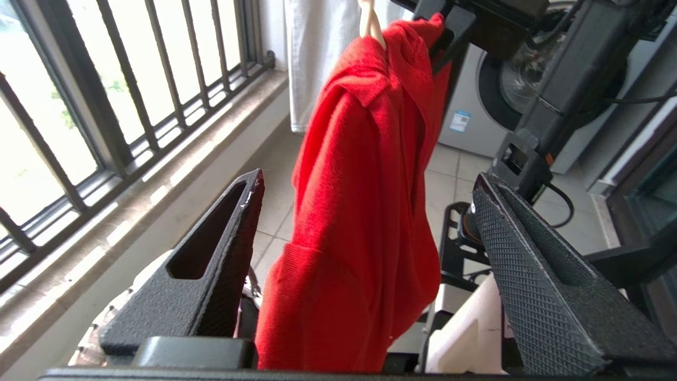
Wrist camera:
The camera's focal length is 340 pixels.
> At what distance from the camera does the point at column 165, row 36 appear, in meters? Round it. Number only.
0.98
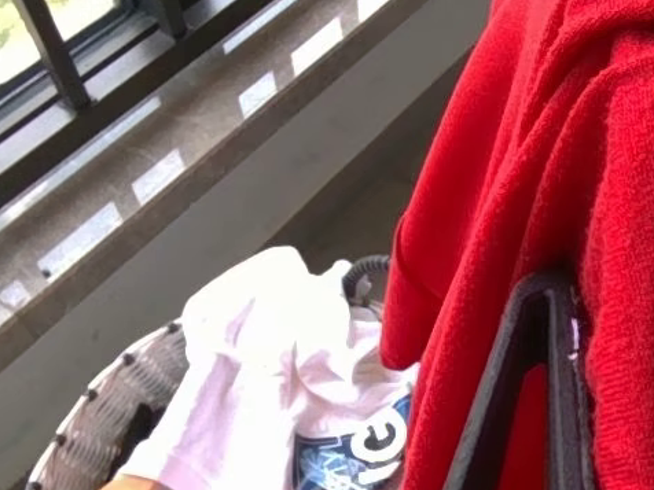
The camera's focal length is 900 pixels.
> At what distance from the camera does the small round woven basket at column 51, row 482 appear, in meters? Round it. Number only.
0.71
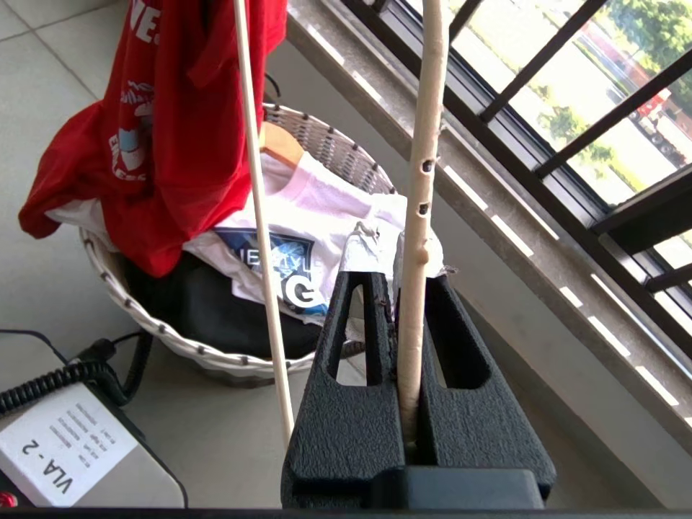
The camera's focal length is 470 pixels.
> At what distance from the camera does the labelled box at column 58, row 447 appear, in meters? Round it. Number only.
0.47
